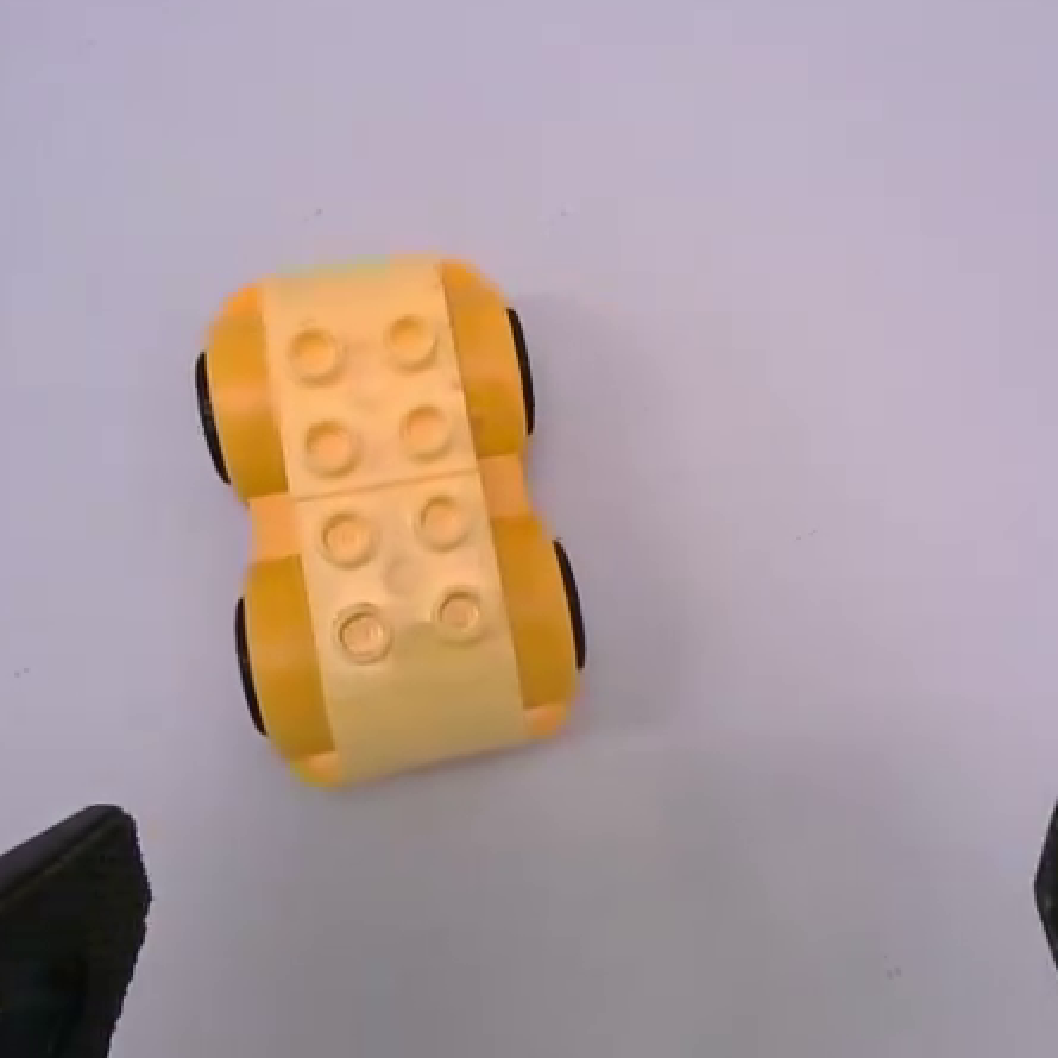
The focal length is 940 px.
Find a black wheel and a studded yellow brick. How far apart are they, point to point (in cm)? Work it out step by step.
Black wheel: at (203, 372), depth ~ 16.7 cm
Studded yellow brick: at (407, 609), depth ~ 15.2 cm
Gap in the image plane ~ 5.7 cm
Depth gap = 16.7 - 15.2 = 1.5 cm
Straight-line distance = sqrt(gap in the image plane**2 + depth gap**2) = sqrt(5.7**2 + 1.5**2) = 5.9 cm
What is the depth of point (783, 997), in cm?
18.8
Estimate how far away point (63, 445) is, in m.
0.187
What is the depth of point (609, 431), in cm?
20.5
